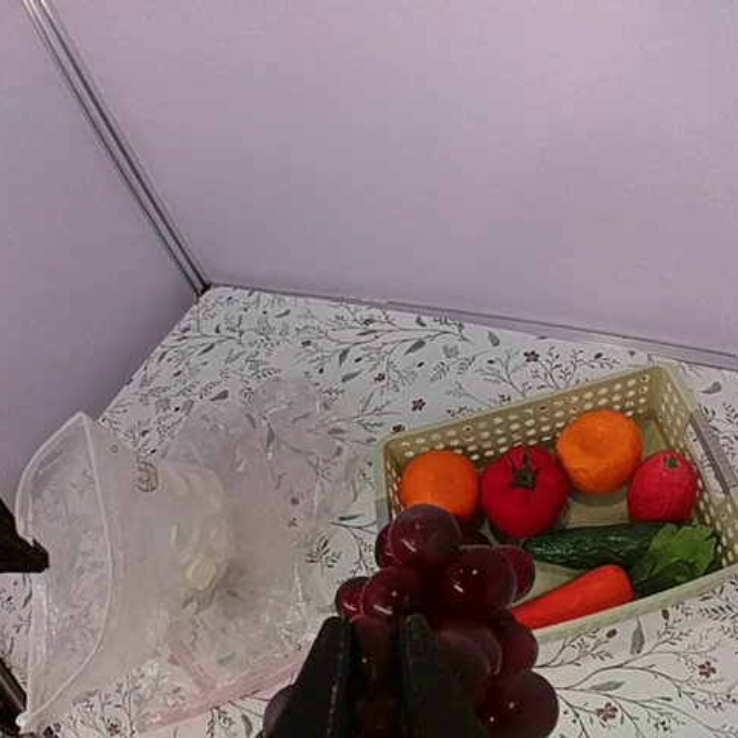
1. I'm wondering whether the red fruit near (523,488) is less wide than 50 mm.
no
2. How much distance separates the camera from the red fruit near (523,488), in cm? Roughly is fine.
about 42 cm
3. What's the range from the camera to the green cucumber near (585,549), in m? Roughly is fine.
about 0.39 m
